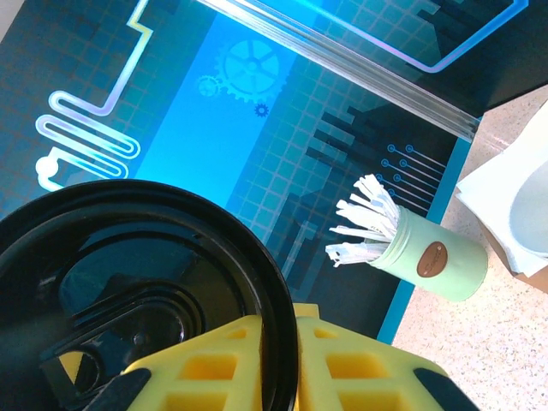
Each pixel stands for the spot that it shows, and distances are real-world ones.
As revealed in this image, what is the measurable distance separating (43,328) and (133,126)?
0.662m

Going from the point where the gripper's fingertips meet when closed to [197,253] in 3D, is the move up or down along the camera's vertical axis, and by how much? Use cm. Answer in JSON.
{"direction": "up", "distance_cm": 2.1}

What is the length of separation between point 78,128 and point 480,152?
80.0cm

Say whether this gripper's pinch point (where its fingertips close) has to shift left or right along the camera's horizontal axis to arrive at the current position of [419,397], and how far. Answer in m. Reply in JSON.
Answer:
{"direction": "right", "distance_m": 0.022}

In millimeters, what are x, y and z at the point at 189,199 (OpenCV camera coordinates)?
(-23, -3, 89)

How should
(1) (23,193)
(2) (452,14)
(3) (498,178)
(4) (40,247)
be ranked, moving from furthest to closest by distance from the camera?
1. (1) (23,193)
2. (2) (452,14)
3. (3) (498,178)
4. (4) (40,247)

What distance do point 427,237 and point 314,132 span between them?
34.4 centimetres

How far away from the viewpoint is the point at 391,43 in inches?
25.18

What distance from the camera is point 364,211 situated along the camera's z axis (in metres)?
0.579

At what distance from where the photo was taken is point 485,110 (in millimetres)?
702

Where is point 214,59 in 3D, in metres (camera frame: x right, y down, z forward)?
(-0.129, -0.318, 0.711)

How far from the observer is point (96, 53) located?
0.683 meters

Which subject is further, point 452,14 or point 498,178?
point 452,14

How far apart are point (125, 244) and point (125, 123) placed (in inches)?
26.26

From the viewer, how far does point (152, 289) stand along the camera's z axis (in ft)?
0.341

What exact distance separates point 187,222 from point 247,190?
0.618 meters

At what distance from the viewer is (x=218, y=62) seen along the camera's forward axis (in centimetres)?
71.2

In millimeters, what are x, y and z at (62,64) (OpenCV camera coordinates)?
(-431, -293, 673)

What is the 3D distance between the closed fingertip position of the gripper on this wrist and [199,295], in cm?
2.9

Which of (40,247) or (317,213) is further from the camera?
(317,213)

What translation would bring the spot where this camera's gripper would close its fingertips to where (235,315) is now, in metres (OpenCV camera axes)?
(-0.014, 0.000, 0.014)

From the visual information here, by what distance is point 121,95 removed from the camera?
685 millimetres

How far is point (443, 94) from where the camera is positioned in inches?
28.04

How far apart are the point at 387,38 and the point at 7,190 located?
78.9cm

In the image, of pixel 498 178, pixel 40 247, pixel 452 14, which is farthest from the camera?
pixel 452 14

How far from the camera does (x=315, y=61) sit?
731 mm

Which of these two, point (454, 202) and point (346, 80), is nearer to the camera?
point (454, 202)
